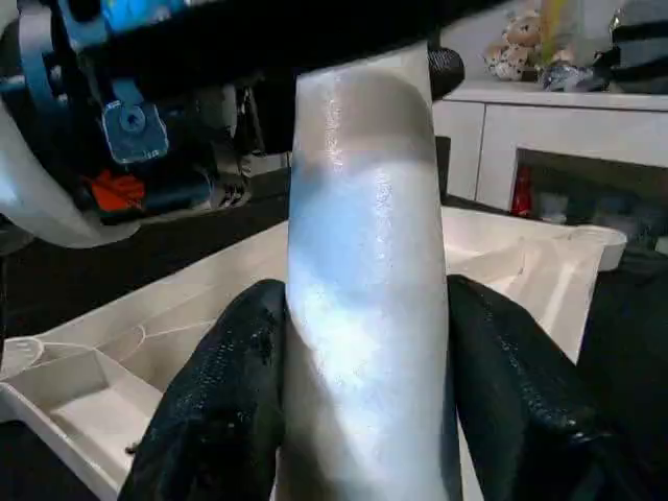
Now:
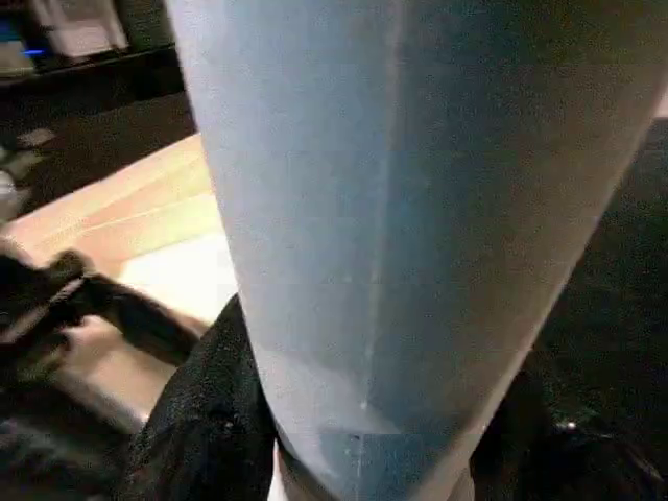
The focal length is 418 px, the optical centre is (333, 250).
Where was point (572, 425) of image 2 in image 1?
on the gripper
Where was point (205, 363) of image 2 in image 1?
on the gripper
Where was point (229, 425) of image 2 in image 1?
on the gripper
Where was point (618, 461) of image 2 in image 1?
on the gripper
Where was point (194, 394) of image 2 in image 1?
on the gripper
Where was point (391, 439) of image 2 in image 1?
out of view
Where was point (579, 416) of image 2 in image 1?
on the gripper
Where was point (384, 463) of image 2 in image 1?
out of view
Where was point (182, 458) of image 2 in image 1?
on the gripper
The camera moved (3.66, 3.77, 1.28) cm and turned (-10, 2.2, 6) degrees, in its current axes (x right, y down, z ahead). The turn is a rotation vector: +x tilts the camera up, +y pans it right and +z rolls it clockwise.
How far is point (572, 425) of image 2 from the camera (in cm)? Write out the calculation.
Match in image 1: it moves with the camera, so can't triangulate
Depth ≈ 6.5 cm
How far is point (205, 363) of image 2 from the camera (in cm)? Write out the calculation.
Match in image 1: it moves with the camera, so can't triangulate
Depth ≈ 7.5 cm
